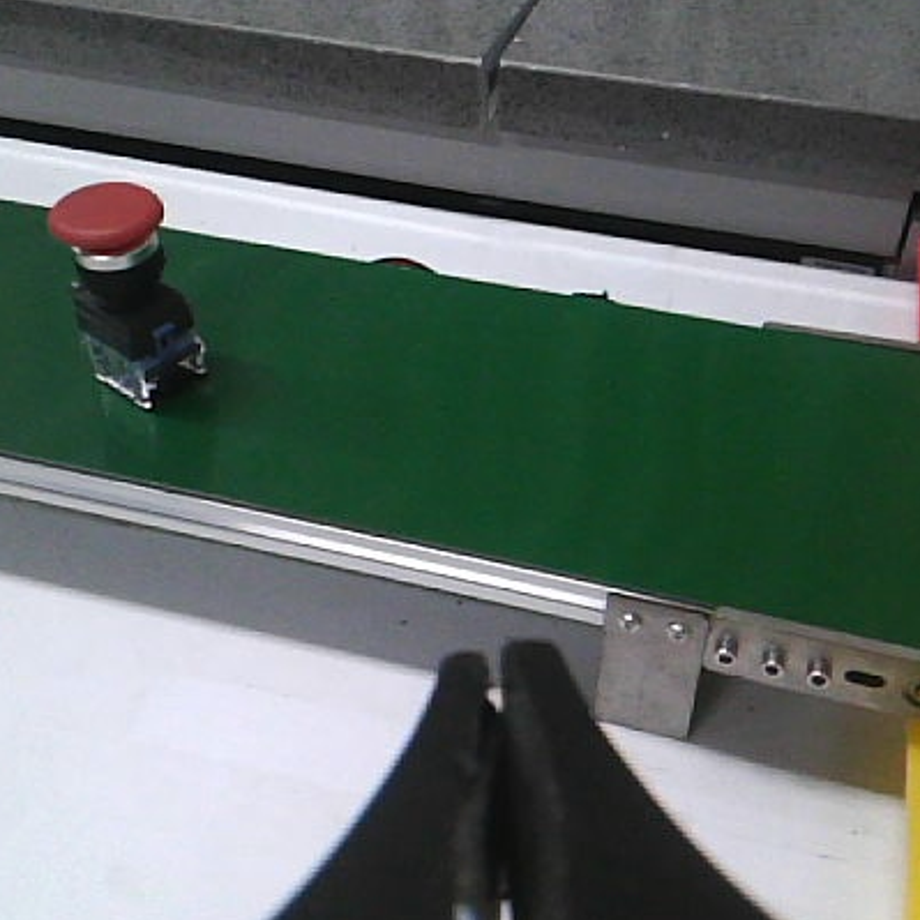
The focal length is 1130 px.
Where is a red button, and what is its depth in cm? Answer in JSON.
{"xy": [109, 217], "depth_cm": 38.9}
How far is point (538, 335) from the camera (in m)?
0.457
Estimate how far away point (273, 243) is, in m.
0.631
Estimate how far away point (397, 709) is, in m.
0.411
